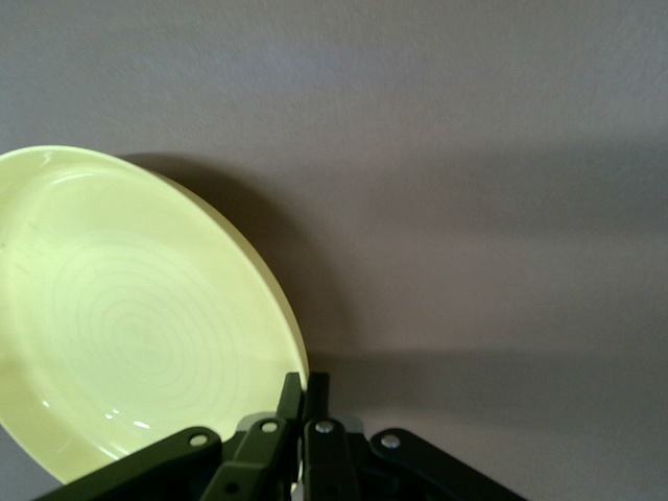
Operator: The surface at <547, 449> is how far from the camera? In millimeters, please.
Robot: 168 millimeters
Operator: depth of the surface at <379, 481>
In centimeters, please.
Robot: 10.8 centimeters
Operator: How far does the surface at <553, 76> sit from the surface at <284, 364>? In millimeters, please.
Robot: 144 millimeters
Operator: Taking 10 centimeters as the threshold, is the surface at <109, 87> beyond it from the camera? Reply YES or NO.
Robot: YES
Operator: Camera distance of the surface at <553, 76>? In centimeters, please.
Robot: 12.9 centimeters
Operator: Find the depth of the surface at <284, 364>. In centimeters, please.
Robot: 16.8 centimeters
